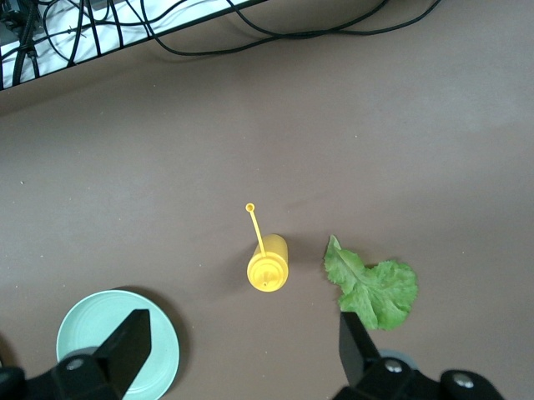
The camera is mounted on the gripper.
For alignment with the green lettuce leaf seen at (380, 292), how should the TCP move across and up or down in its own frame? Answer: right by 18.4 centimeters, then down by 11.6 centimeters
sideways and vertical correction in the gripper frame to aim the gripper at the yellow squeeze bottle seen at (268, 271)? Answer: right by 1.1 centimeters, then down by 4.0 centimeters
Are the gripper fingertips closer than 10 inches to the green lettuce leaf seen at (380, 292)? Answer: no
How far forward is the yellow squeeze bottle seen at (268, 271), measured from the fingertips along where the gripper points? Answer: 19.0 centimeters
